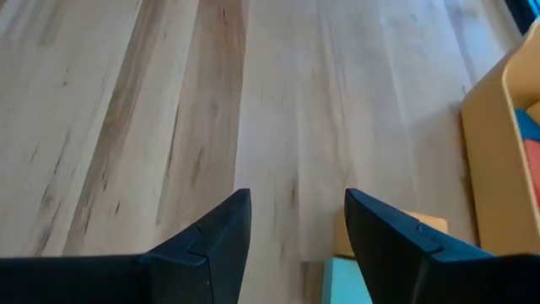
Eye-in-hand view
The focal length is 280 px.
- In this picture, the teal block at (346, 283) is left of the gripper or right? Reply in plain English.
- Going by the photo, right.
- Quick one: depth of the teal block at (346, 283)? Reply in plain English.
- Maybe 15.3 centimeters.
